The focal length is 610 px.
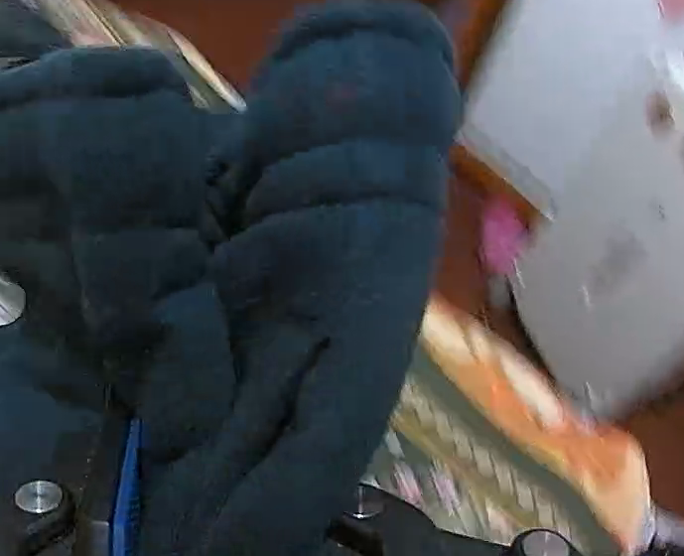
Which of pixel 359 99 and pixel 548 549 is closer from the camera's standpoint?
pixel 548 549

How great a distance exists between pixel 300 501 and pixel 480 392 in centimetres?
36.3

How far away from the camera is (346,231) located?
9.2 centimetres

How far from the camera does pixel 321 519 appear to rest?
78 mm

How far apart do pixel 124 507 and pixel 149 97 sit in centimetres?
6.6

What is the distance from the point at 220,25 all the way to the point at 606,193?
4.040 feet

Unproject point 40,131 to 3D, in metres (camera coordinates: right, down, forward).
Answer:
(-0.050, -0.024, 0.091)

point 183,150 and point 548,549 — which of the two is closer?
point 548,549

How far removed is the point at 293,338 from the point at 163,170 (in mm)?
34

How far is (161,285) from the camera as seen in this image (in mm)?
94

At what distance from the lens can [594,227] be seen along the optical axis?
994mm

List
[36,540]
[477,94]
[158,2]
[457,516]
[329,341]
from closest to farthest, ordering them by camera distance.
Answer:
[36,540] < [329,341] < [457,516] < [477,94] < [158,2]

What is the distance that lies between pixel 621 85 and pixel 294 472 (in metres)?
1.287

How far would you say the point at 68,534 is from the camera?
0.224 ft

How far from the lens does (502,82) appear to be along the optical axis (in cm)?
134.9

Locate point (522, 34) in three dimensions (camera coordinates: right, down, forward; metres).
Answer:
(0.425, -0.524, 1.252)

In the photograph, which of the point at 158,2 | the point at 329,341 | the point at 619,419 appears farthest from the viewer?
the point at 158,2

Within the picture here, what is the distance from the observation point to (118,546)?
0.223 feet

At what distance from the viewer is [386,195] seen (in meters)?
0.095

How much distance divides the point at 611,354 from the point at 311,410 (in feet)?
3.434

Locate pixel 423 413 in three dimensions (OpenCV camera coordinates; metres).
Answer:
(0.054, 0.086, 0.386)

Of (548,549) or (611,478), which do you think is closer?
(548,549)

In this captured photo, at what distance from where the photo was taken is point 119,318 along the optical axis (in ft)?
0.304
